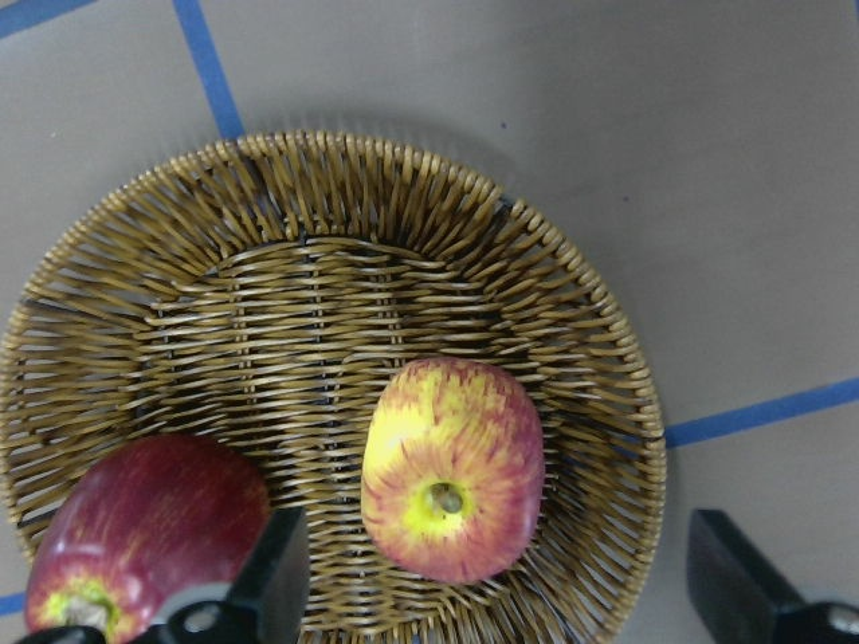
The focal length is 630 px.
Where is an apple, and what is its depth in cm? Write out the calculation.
Location: (451, 470)
Edge pixels: (436, 579), (470, 359)
Size in the image = sqrt((470 - 436)^2 + (579 - 359)^2) = 223 px
True size: about 7.8 cm
Depth = focal length * true size / size in the image = 630 * 7.8 / 223 = 22.0 cm
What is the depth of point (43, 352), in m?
0.25
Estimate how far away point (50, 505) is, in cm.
25.4
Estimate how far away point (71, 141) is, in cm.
25.7
